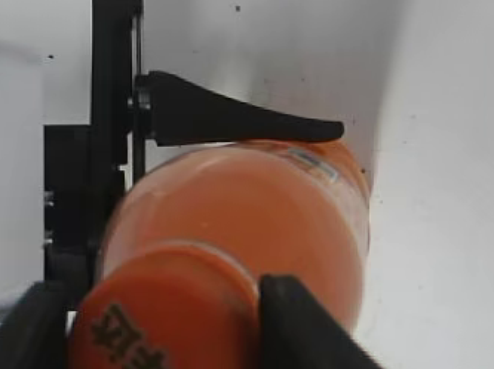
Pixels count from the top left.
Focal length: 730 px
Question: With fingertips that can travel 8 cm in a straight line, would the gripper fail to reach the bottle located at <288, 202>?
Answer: No

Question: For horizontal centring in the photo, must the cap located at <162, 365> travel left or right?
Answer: Right

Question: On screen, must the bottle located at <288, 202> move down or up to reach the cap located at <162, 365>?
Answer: Down

